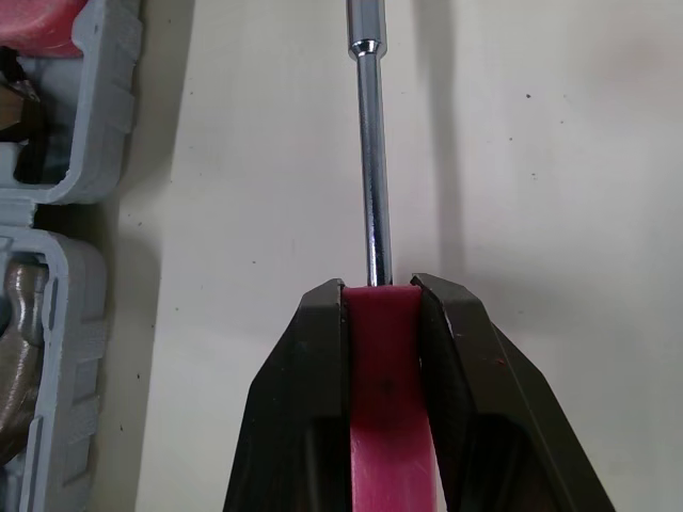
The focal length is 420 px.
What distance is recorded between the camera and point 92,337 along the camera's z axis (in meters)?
0.133

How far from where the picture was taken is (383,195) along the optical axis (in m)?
0.100

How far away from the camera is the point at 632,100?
0.341ft

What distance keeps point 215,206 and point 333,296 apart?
68mm

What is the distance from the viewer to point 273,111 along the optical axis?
0.428 feet

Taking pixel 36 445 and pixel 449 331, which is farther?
pixel 36 445

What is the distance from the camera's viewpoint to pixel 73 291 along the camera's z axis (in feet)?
0.417

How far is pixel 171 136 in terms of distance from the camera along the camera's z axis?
13.9 cm

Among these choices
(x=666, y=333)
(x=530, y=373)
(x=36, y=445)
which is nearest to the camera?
(x=530, y=373)

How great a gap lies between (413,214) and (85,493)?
5.43 inches

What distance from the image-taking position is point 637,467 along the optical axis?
0.336 feet

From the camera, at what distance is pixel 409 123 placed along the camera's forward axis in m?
0.119

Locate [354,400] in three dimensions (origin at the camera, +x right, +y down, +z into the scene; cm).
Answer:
(0.2, 2.9, 8.4)

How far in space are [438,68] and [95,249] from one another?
12.1cm

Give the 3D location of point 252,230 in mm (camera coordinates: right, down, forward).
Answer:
(-28, -9, 131)

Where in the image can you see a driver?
(382, 363)

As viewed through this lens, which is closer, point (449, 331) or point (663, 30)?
point (449, 331)

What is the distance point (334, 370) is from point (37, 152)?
13.7cm
